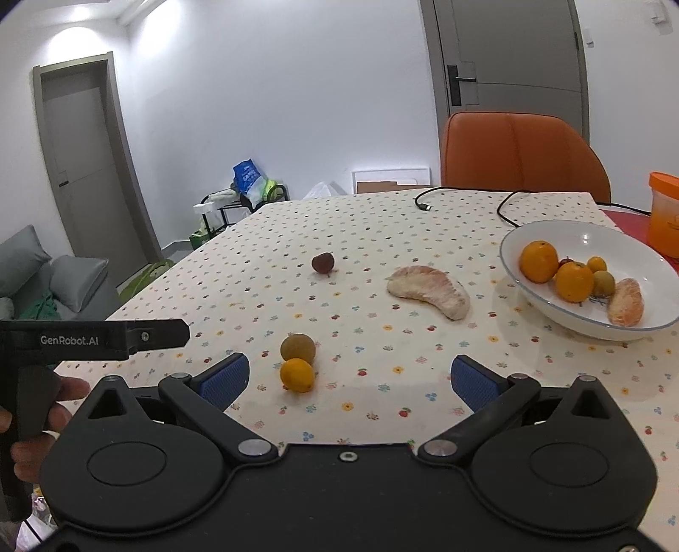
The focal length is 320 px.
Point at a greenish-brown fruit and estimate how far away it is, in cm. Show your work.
Location: (298, 348)
Endpoints: (281, 345), (316, 351)
Size in pixels = √((316 − 281)² + (351 − 345)²) = 36 px
Actual size ≈ 2.8 cm
Distance = focal length × actual size / size in pixels = 320 × 2.8 / 36 = 24.9 cm
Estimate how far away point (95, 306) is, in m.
1.171
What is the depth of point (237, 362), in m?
0.116
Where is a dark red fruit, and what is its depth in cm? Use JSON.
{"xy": [322, 262], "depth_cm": 35.4}
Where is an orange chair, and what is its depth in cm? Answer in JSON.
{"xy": [522, 153], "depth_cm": 63.7}
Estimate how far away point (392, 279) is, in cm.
30.9
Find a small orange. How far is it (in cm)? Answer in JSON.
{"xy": [297, 374], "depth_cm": 20.8}
